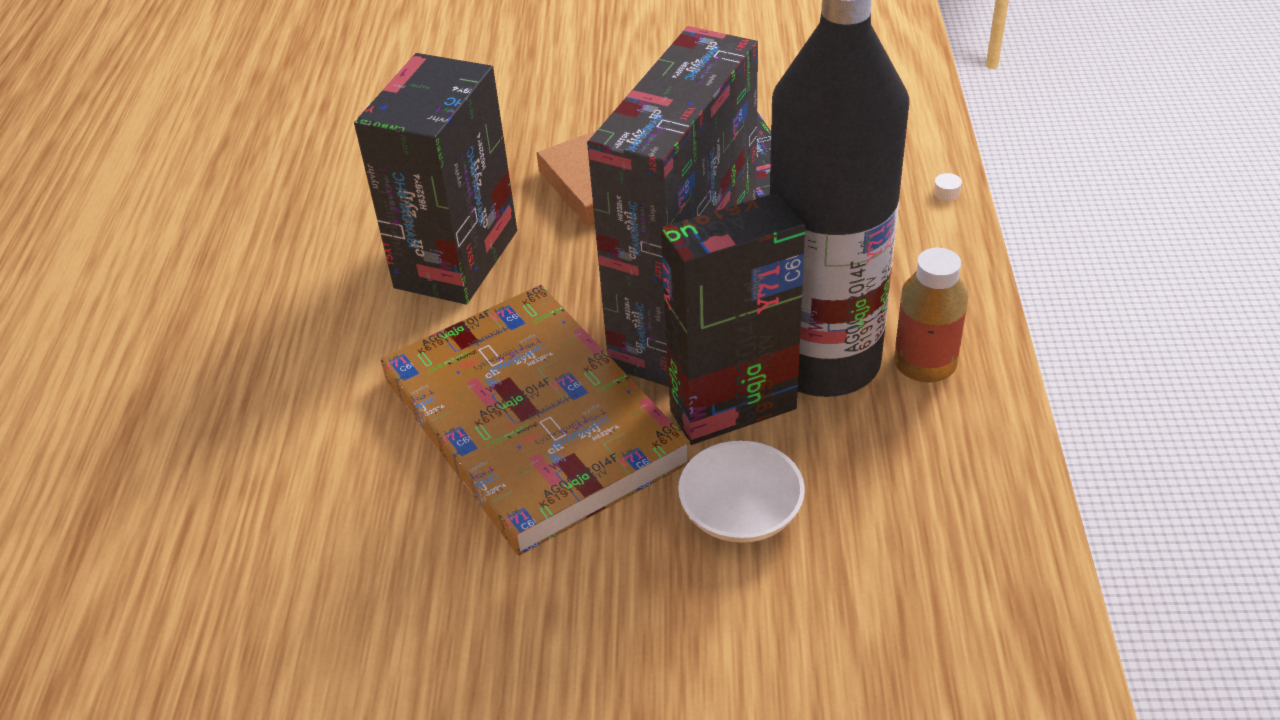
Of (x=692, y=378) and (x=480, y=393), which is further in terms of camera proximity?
(x=480, y=393)

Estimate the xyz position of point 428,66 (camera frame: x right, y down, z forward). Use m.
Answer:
(-0.164, -0.228, 1.037)

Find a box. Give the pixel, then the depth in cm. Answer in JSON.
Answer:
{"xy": [668, 179], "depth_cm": 87.5}

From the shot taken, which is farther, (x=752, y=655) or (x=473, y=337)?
(x=473, y=337)

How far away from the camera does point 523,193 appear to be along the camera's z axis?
1188 millimetres

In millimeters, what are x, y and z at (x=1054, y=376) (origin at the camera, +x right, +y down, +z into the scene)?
(714, 28, 2301)

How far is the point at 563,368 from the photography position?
99.6 centimetres

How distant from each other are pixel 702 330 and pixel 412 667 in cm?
28.7

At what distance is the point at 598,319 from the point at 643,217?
181mm

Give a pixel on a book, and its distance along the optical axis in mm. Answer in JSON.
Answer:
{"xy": [534, 417], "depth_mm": 962}

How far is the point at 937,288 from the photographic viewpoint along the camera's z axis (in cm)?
94.4

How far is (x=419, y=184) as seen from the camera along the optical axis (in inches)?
39.73

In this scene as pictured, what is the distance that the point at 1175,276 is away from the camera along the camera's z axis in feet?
8.091

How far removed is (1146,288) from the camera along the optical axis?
2.447 metres

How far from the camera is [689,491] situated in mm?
918

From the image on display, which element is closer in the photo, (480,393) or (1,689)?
(1,689)

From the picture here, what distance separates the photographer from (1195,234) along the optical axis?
2547mm

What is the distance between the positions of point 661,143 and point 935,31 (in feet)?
1.914

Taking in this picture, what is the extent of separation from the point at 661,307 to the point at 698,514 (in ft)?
0.495
